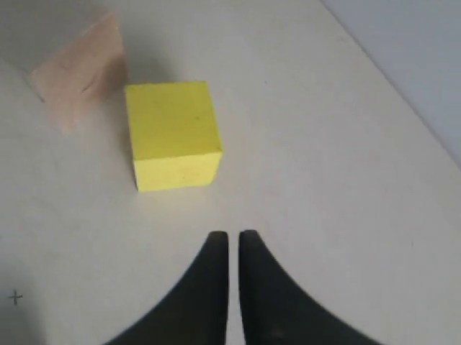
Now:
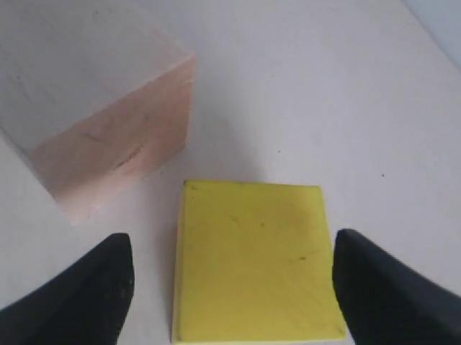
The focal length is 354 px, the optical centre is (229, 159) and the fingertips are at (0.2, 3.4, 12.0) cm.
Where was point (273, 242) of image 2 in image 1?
[178, 111]
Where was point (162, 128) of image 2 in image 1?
[106, 62]
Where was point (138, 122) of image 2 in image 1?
[89, 58]
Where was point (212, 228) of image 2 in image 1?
[143, 105]
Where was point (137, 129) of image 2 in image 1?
[90, 63]
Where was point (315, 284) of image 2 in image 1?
[204, 129]
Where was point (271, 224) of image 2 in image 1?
[177, 102]
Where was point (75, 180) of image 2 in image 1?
[59, 97]
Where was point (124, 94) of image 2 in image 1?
[77, 37]
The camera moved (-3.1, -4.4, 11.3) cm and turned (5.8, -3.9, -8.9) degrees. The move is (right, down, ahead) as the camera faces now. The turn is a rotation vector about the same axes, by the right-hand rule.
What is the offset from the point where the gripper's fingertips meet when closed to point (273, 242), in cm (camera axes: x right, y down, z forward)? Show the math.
Match in image 1: (178, 111)
Lens distortion: small
Without the rotation = (178, 111) rotated by (-5.8, 3.9, 8.9) degrees = (208, 142)
Shift in y = 142 - 242 = -100 px
Pixels from centre = 142 - 159 = -17 px
Depth = (focal length · move down - pixels from centre · move ahead) / shift = (354 · (-4.4) - (-17) · 11.3) / (-100) = (-1557.6 - (-192.1)) / (-100) = -1365.5 / (-100) = 13.7 cm
Right of the camera = (x - centre x) · depth / focal length = (273 - 229) · 13.7 / 354 = 1.7 cm
Down from the camera = (y - centre y) · depth / focal length = (242 - 159) · 13.7 / 354 = 3.2 cm
From the fingertips = (right, down, depth) - fingertips = (1.7, 3.2, 13.7) - (0.2, 3.4, 12.0) = (1.5, -0.2, 1.7) cm
Between the fingers? no
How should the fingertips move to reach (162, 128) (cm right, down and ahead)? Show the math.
Match in image 1: (106, 62)
Lens distortion: small
Without the rotation = (106, 62) rotated by (-5.8, 3.9, 8.9) degrees = (148, 86)
Shift in y = 86 - 128 = -42 px
Pixels from centre = 86 - 159 = -73 px
Depth = (focal length · move down - pixels from centre · move ahead) / shift = (354 · (-4.4) - (-73) · 11.3) / (-42) = (-1557.6 - (-824.9)) / (-42) = -732.7 / (-42) = 17.4 cm
Right of the camera = (x - centre x) · depth / focal length = (162 - 229) · 17.4 / 354 = -3.3 cm
Down from the camera = (y - centre y) · depth / focal length = (128 - 159) · 17.4 / 354 = -1.5 cm
From the fingertips = (right, down, depth) - fingertips = (-3.3, -1.5, 17.4) - (0.2, 3.4, 12.0) = (-3.5, -4.9, 5.4) cm
Between the fingers? no
